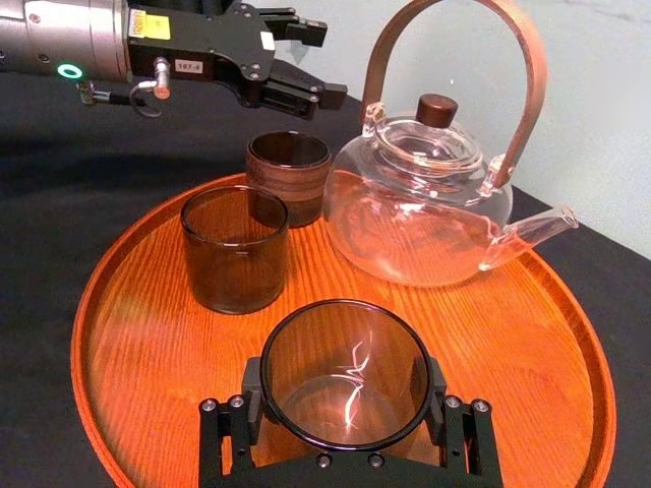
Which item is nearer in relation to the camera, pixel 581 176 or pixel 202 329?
pixel 202 329

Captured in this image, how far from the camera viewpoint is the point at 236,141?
1.557 ft

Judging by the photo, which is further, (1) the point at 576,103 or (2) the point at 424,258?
(1) the point at 576,103

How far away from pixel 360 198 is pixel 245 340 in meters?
0.122

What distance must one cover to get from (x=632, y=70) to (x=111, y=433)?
48.0 centimetres

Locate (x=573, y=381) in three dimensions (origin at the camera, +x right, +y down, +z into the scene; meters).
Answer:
(0.153, 0.082, 0.247)

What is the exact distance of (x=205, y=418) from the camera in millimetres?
147

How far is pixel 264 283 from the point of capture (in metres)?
0.256

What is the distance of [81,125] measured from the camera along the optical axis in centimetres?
46.9

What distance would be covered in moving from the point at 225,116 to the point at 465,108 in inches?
12.26

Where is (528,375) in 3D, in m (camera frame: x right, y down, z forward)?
(0.125, 0.078, 0.248)

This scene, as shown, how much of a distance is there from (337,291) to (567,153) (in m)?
0.307

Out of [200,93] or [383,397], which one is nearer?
[383,397]

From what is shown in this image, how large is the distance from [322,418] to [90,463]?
11.1 centimetres

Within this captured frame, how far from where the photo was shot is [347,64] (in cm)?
65.6

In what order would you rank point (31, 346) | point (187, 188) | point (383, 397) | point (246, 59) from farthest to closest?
point (187, 188)
point (246, 59)
point (31, 346)
point (383, 397)

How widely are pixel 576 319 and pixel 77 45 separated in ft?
1.246

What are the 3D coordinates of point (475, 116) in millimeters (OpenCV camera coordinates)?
(182, -166, 492)

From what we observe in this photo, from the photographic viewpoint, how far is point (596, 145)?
394 mm

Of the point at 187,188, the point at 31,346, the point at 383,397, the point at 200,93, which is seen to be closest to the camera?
the point at 383,397

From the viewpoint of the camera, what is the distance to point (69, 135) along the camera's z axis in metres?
0.445

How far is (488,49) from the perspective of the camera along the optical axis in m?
0.455

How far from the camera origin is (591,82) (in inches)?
15.05
